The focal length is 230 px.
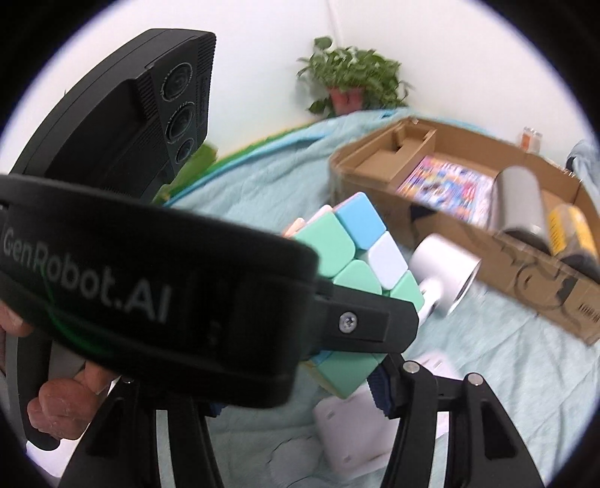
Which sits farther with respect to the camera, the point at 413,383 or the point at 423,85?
the point at 423,85

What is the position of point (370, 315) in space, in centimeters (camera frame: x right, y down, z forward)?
(2.0, 1.8, 6.5)

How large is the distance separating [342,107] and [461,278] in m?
0.982

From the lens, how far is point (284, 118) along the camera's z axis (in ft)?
2.957

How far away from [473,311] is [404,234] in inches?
4.47

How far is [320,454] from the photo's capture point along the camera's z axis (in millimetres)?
120

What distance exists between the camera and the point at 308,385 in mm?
163

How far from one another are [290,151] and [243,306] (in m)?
0.576

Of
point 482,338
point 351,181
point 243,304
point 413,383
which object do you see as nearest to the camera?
point 243,304

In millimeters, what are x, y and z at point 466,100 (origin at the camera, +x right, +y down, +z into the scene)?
(683, -649, 611)

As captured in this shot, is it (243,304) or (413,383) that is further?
(413,383)

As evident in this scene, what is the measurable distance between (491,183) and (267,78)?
88.9cm

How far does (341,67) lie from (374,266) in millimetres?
967

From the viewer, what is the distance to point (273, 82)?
2.478ft

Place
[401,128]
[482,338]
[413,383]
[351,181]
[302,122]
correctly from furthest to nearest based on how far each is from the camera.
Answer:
1. [302,122]
2. [401,128]
3. [351,181]
4. [482,338]
5. [413,383]

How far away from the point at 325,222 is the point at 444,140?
0.536 m

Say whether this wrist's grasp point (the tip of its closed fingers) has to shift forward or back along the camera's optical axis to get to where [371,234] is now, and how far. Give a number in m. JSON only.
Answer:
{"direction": "back", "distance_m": 0.046}

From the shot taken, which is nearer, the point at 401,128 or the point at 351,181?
the point at 351,181

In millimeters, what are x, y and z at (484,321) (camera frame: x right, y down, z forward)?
(182, 65, 171)

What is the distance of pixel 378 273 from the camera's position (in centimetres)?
8.3

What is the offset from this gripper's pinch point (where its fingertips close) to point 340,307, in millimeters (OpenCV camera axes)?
(9, -23, -69)

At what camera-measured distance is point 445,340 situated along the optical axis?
172mm

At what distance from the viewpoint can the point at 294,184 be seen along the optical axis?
417mm

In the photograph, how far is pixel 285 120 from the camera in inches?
35.74

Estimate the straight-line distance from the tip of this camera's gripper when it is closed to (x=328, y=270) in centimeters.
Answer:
6.4

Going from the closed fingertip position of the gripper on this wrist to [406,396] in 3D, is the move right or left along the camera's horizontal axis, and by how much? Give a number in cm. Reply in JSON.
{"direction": "right", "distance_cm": 3.5}

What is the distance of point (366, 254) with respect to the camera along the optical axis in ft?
0.269
